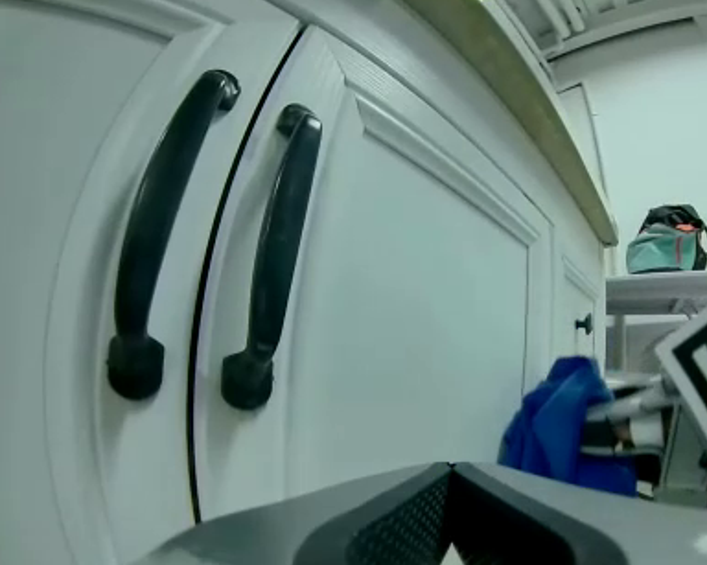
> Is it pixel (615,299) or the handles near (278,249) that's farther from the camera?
pixel (615,299)
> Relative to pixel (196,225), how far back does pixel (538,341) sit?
12.2 centimetres
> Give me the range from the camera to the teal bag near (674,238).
52.0 centimetres
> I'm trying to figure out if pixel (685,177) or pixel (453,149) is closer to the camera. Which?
pixel (453,149)
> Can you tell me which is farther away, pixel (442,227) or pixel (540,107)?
pixel (540,107)
